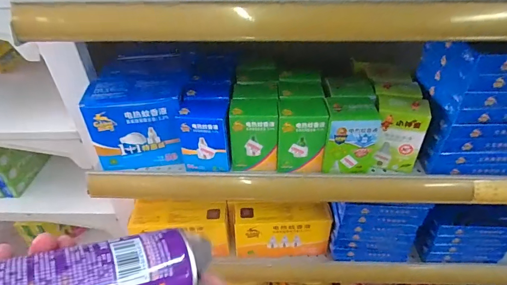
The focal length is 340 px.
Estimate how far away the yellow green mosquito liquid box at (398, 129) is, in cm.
49.0
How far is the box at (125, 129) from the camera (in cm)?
51.6
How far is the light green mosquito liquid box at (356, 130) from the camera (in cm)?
48.4
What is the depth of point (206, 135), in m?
0.469
